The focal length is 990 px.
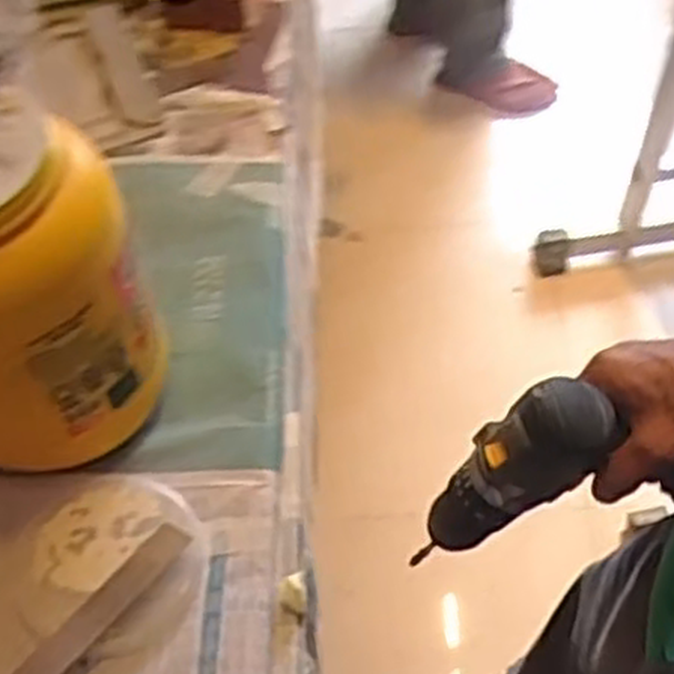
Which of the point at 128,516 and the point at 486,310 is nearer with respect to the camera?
the point at 128,516

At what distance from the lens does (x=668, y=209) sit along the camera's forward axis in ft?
5.073

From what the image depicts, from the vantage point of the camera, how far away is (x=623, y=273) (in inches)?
64.35

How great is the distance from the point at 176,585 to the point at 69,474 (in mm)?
112

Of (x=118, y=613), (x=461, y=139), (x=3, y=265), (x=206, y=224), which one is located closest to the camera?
(x=3, y=265)

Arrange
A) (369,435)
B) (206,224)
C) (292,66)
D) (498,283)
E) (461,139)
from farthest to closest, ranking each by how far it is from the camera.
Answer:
1. (461,139)
2. (498,283)
3. (369,435)
4. (292,66)
5. (206,224)

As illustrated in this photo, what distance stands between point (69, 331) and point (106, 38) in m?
0.452

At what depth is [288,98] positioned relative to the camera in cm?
89.4

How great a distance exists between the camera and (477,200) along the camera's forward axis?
1.815 metres

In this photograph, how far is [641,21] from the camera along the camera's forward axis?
2313 mm

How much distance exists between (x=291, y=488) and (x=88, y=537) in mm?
138

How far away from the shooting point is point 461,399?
157.5cm

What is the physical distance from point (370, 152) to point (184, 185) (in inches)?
39.88

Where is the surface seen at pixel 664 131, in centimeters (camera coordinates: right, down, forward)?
(46.9, -29.2, 144.5)

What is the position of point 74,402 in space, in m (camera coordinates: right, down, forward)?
(-0.159, 0.040, 0.603)

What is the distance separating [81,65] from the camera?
0.899 metres

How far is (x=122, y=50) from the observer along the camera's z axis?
91.9 centimetres

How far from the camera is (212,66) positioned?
0.905m

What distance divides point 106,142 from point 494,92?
1144 millimetres

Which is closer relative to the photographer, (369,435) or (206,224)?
(206,224)

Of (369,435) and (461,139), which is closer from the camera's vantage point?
(369,435)

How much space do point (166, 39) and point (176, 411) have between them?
40.1cm

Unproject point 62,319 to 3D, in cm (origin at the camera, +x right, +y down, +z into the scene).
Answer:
(-15.2, -0.9, 55.6)
